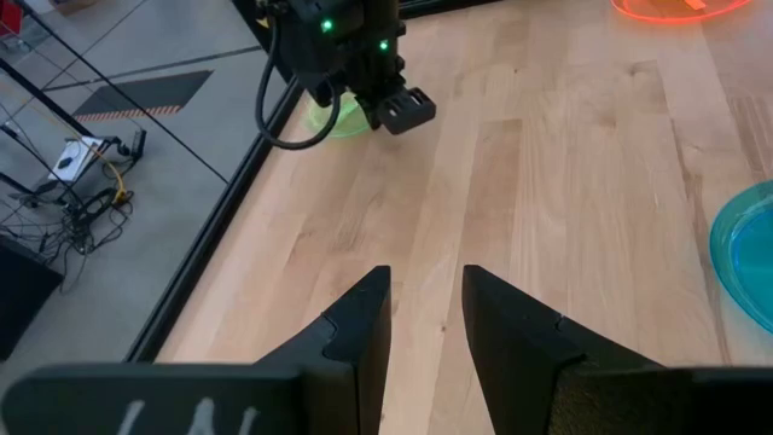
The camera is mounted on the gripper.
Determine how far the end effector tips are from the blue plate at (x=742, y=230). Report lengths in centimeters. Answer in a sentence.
The blue plate at (x=742, y=230) lies roughly 33.1 cm from the fingertips.
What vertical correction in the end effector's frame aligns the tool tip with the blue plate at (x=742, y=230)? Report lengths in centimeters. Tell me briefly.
Go 5.5 cm down.
